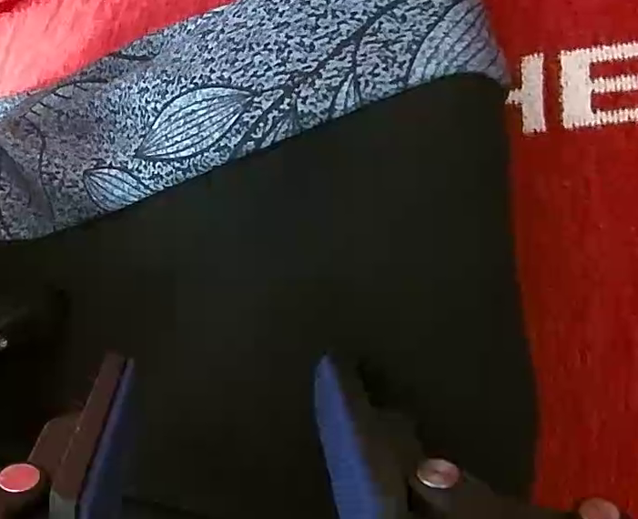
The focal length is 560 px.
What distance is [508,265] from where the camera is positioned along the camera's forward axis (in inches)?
5.06

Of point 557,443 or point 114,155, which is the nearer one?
point 557,443

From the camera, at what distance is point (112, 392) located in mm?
102

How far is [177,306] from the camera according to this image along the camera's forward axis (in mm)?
154

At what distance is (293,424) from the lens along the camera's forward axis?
0.438 ft

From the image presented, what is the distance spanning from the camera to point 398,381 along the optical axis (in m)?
0.127

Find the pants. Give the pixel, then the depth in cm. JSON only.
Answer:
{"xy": [284, 247], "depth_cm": 14.5}

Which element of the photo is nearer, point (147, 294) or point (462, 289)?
point (462, 289)

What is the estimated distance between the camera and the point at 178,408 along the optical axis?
0.472 ft

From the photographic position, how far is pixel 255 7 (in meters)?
0.155

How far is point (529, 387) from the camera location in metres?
0.122

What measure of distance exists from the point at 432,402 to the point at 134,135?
120 millimetres

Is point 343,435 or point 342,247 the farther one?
point 342,247

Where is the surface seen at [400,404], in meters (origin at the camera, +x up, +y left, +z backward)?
(-0.033, -0.019, -0.126)

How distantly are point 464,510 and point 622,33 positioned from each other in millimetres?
137

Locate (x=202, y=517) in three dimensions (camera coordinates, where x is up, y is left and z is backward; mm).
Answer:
(-68, 28, -134)

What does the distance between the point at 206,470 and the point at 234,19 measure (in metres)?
0.130

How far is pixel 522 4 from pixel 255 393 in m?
0.139
